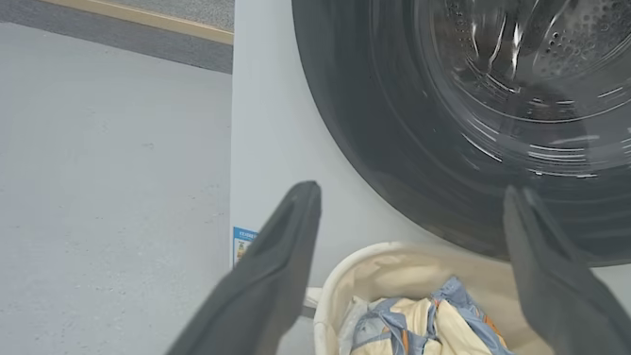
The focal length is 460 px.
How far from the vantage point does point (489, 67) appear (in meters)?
0.451

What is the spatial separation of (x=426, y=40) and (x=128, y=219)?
1.924ft

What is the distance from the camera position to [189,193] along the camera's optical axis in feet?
2.882

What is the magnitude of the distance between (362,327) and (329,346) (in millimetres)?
70

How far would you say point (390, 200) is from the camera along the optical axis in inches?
18.53

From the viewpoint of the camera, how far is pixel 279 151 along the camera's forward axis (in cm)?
51.1

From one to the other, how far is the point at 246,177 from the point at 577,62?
371 millimetres

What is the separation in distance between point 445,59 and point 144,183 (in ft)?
2.046

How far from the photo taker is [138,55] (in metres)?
1.306

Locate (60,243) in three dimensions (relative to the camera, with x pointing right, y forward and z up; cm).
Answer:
(-35.8, 76.8, -9.2)

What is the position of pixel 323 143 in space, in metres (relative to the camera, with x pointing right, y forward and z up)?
(0.008, 0.490, 0.034)

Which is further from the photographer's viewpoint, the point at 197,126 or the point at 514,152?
the point at 197,126

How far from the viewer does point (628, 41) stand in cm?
38.8

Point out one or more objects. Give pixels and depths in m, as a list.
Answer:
- door (353,54): 0.395 m

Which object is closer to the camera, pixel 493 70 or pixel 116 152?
pixel 493 70

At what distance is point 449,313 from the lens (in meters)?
0.472

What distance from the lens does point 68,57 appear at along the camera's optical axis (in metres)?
1.242

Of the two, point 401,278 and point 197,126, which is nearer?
point 401,278
